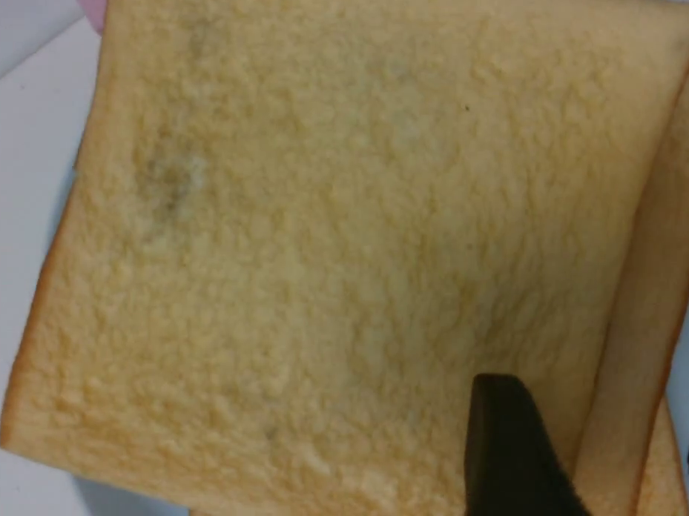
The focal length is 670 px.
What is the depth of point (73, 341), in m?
0.138
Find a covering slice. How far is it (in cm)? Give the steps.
Location: (345, 242)
Edge pixels: (78, 162), (612, 300)
Size in pixels = √((612 − 78)² + (300 − 162)²) = 552 px
Physical size ≈ 11.1 cm
Depth = focal length × physical size / size in pixels = 670 × 11.1 / 552 = 13.5 cm
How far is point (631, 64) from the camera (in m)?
0.119
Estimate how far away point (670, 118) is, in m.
0.120
